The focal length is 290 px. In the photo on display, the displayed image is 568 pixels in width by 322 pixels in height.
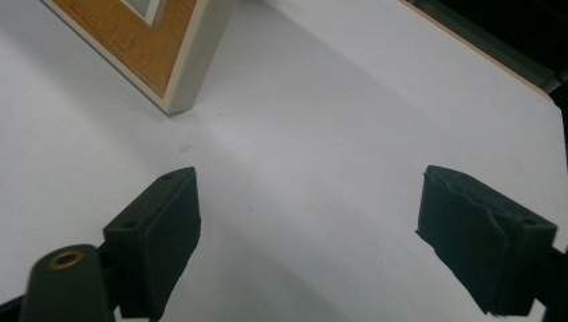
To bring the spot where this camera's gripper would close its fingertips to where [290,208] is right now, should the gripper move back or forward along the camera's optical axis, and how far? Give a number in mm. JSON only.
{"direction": "forward", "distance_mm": 33}

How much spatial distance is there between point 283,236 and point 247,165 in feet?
0.135

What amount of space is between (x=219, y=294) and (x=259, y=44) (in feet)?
0.572

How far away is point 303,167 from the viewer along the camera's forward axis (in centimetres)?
16.3

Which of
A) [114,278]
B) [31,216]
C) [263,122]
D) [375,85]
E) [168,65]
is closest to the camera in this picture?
[114,278]

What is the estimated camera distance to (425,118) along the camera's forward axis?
23.9 centimetres

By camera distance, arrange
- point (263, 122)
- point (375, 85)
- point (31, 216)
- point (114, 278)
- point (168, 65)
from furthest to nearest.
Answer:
point (375, 85) > point (263, 122) > point (168, 65) > point (31, 216) > point (114, 278)

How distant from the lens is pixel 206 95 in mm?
169

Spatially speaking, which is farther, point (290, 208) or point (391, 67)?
point (391, 67)

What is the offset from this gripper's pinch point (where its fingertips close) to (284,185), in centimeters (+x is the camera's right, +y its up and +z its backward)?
(-0.8, -0.4, -4.0)

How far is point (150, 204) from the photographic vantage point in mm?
69

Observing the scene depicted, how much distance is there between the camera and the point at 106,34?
0.499 feet

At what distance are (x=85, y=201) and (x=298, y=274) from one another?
3.64 inches

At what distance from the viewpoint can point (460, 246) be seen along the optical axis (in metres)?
0.078

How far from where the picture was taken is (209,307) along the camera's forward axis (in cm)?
10.9

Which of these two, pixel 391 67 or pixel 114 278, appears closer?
pixel 114 278

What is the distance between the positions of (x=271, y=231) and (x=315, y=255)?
2.4cm

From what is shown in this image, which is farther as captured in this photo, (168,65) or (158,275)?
(168,65)

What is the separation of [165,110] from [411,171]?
156 mm

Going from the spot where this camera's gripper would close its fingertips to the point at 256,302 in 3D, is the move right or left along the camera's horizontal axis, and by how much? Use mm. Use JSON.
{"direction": "left", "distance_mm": 19}

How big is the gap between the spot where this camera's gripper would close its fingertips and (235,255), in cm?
4.4

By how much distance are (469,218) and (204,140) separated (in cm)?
12.0

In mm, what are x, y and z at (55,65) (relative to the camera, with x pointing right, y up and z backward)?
(-115, 49, -147)

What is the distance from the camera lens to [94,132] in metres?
0.133

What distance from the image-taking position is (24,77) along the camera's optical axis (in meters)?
0.137

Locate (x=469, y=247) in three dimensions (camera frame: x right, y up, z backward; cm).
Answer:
(4.8, -2.2, -7.4)

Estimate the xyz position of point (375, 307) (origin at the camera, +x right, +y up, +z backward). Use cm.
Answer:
(4.2, -6.6, -13.1)
